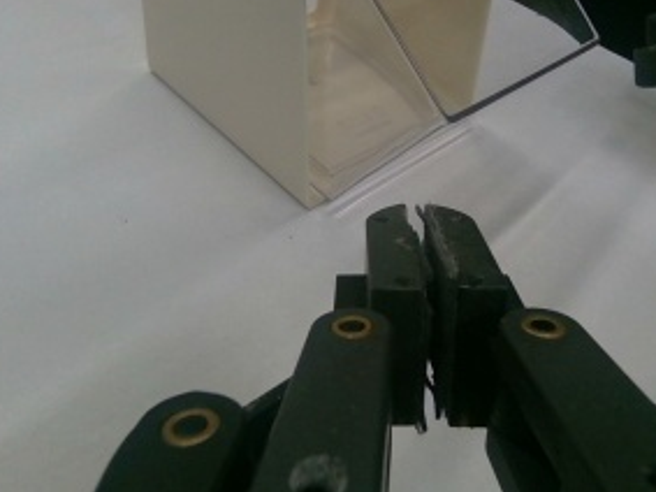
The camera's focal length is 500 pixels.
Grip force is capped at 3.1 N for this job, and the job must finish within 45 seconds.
**Question:** Can you tell me which is farther away, the spot at (24, 103) or the spot at (246, 351)?
**Answer:** spot at (24, 103)

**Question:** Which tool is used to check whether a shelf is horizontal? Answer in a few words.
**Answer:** A spirit level

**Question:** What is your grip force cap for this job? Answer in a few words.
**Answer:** 3.1 N

**Question:** Depth of the box at pixel (337, 68) from the viewer in metres?
**Answer:** 0.301

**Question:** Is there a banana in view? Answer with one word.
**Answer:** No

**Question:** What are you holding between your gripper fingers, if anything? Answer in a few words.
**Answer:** Nothing

**Question:** Compare the spot at (409, 107) with the spot at (525, 247): which one is closer to the camera?
**Answer:** spot at (525, 247)

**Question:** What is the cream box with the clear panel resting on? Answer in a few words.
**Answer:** A white surface

